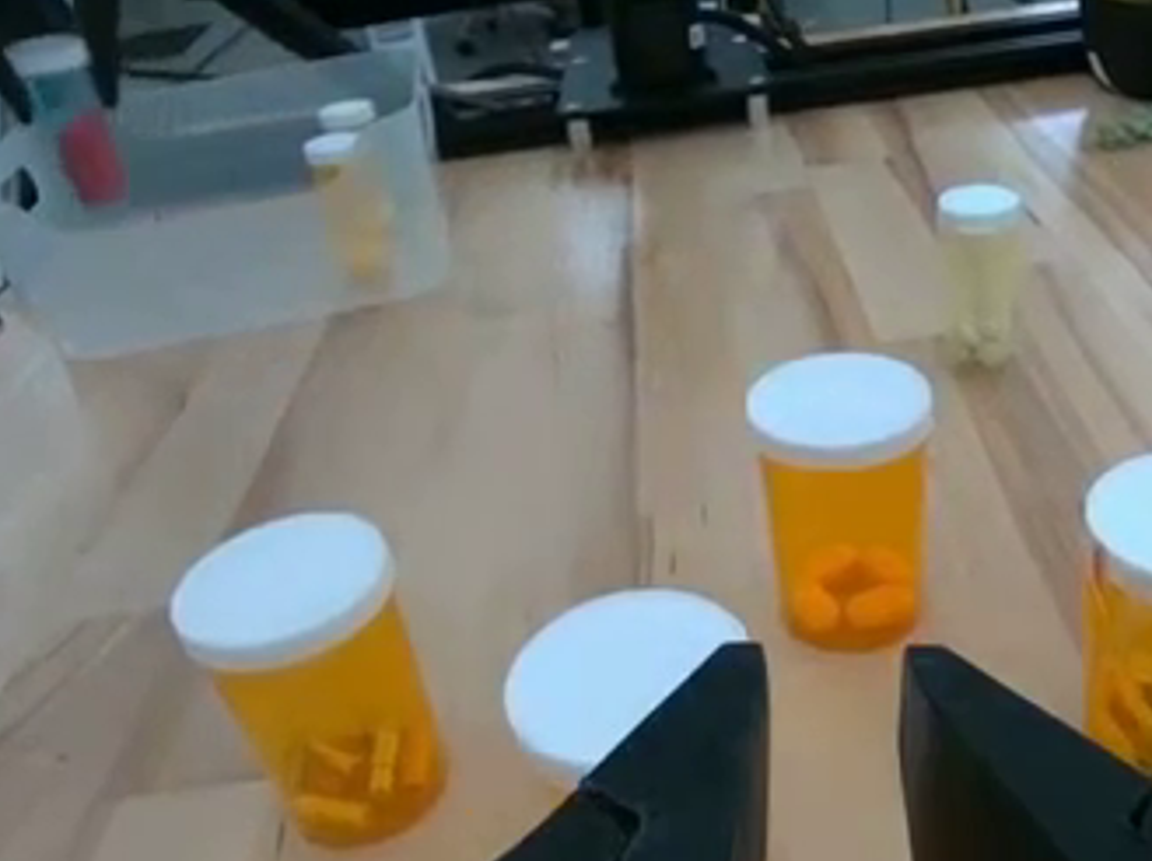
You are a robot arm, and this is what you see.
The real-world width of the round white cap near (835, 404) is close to 1.7 inches.
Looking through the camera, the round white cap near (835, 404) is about 10.7 inches away.
